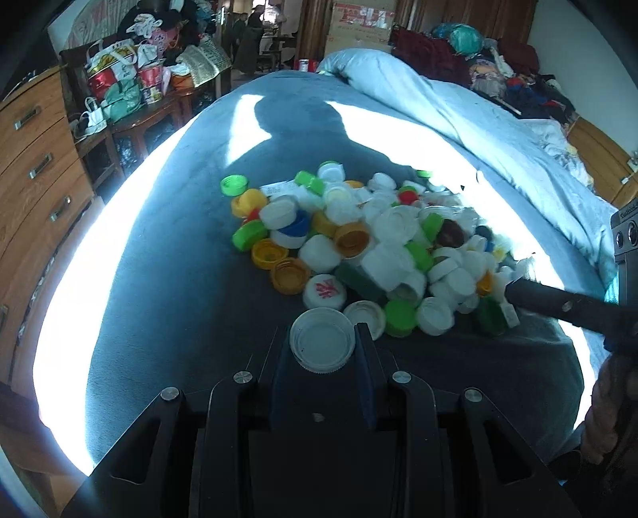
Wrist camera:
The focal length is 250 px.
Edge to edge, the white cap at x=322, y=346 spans 3.2cm.
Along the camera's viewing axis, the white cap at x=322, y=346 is 11.3cm out.
